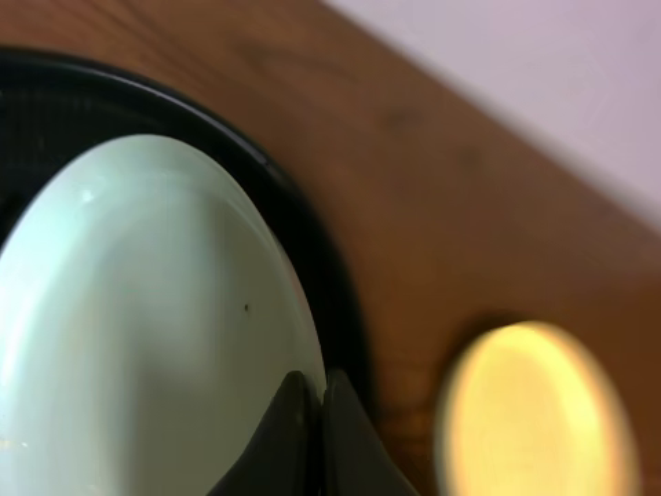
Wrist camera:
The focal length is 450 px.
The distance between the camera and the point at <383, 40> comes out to 16.0 inches.
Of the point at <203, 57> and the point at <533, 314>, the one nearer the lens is the point at <203, 57>.
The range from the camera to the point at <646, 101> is 16.6 inches.
